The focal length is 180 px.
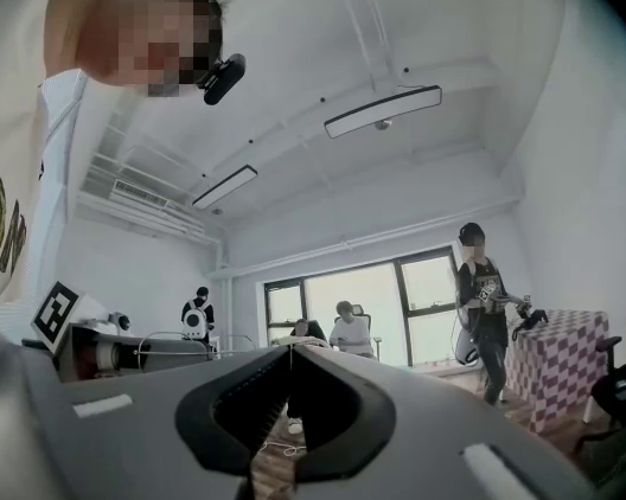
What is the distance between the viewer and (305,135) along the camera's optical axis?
7.962 feet

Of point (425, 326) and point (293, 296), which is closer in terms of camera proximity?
point (425, 326)

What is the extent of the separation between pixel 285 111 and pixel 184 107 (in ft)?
4.272

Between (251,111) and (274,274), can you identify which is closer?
(251,111)

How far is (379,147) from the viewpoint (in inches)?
106.33

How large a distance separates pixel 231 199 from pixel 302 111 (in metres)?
2.158

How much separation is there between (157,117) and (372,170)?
11.435 feet

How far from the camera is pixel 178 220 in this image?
3.084 metres

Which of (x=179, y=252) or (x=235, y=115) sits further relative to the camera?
(x=179, y=252)

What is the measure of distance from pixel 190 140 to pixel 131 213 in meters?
1.788

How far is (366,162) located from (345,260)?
176.0 cm

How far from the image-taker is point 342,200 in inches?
125.85

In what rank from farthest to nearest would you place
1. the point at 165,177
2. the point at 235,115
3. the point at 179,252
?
the point at 179,252 → the point at 165,177 → the point at 235,115

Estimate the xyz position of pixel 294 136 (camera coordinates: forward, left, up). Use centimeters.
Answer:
(241.6, 24.4, 168.1)

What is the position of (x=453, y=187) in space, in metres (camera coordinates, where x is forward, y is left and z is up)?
(2.520, -2.317, 1.030)

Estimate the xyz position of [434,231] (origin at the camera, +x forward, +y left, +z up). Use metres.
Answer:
(2.735, -2.030, 0.319)

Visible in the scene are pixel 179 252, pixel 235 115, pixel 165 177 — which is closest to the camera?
pixel 235 115

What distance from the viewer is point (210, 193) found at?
2.408 metres

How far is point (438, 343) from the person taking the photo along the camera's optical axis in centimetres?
243.8

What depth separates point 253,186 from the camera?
3.153 metres

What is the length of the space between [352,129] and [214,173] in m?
2.380

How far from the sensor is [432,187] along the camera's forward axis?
2666 mm

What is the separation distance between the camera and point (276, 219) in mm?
3639
